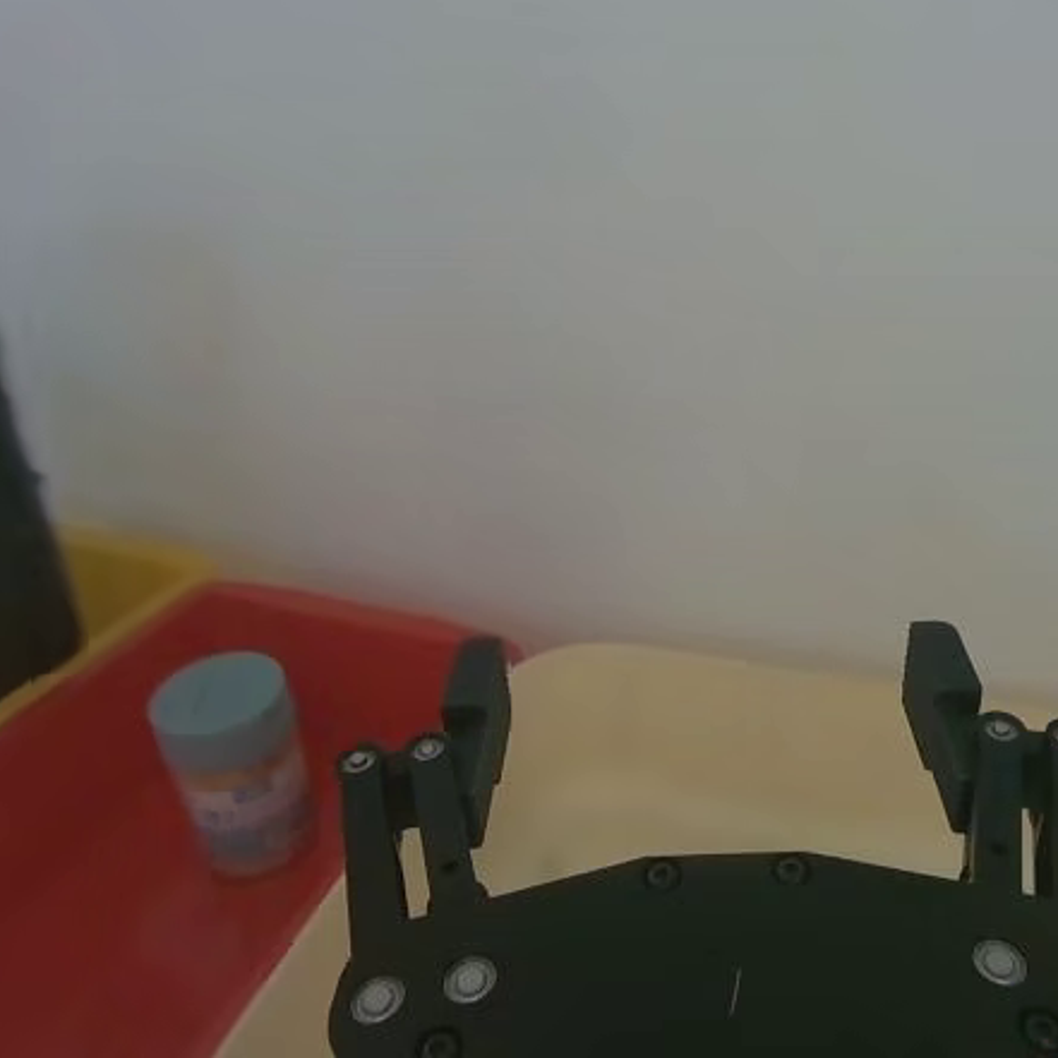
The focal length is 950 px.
Operator: What is the Euclidean distance between the yellow bin near column 128, row 579 and the blue-lidded jar near column 224, row 716? Answer in centimetres.
Robot: about 17.8 cm
Operator: Need to know how long the blue-lidded jar is before moving on. Answer in centimetres.
Robot: about 8.8 cm
Operator: what depth is the yellow bin at
Answer in centimetres.
Robot: about 48.8 cm
